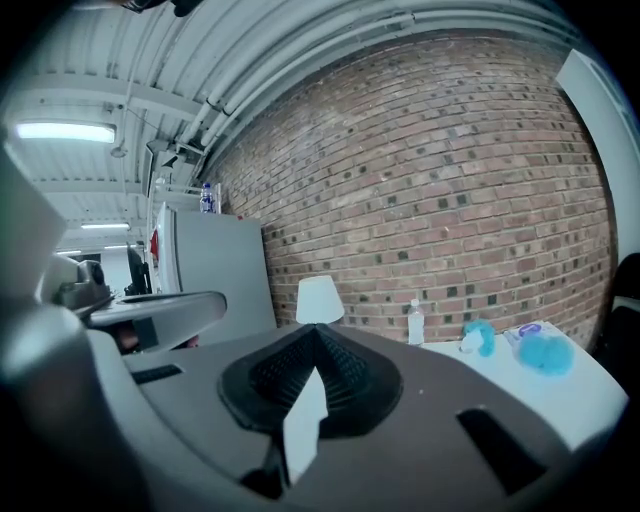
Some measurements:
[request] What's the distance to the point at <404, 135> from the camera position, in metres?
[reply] 0.514 m
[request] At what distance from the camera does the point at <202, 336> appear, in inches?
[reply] 20.4 in
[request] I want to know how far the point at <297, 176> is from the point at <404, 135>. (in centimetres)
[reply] 58.9 cm
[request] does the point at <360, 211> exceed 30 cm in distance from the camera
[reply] yep
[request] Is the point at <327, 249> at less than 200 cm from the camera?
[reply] yep
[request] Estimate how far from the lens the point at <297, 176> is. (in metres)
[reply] 0.820 m
